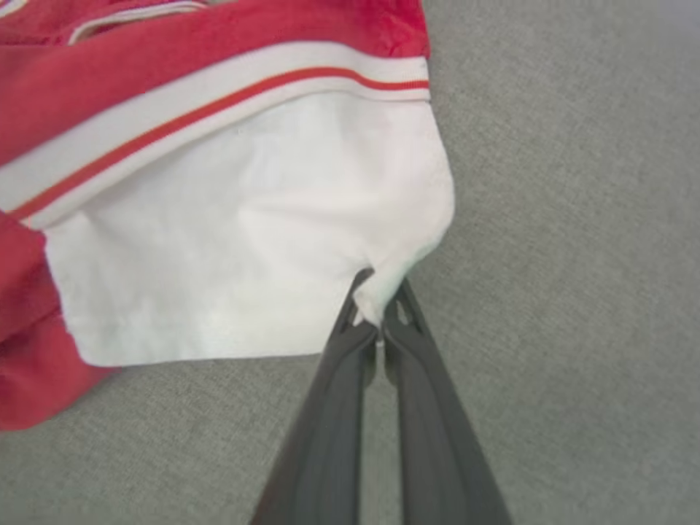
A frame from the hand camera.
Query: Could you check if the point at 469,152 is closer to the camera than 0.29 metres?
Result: Yes
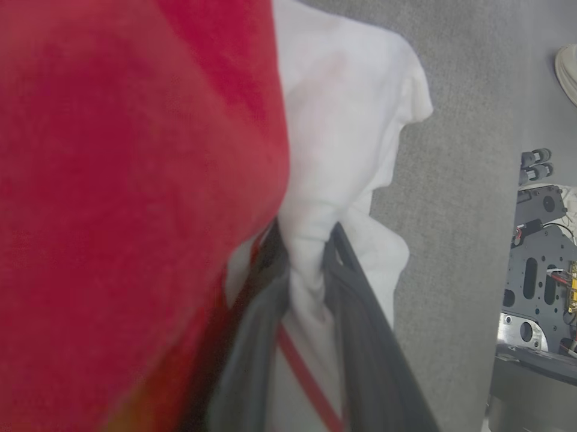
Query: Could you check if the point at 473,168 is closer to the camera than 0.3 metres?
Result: Yes
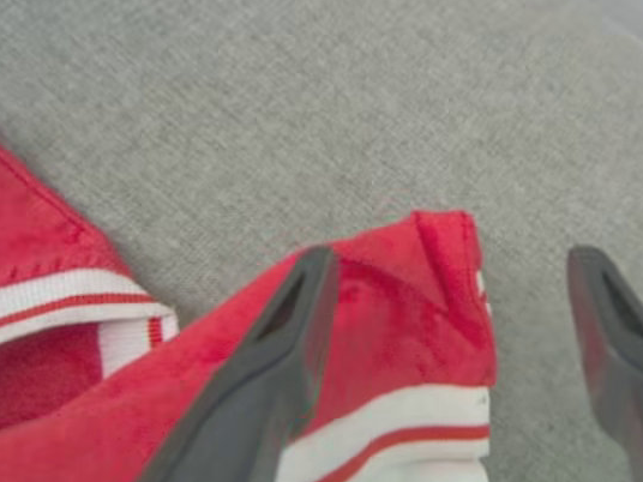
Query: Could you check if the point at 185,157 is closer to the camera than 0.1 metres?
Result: No
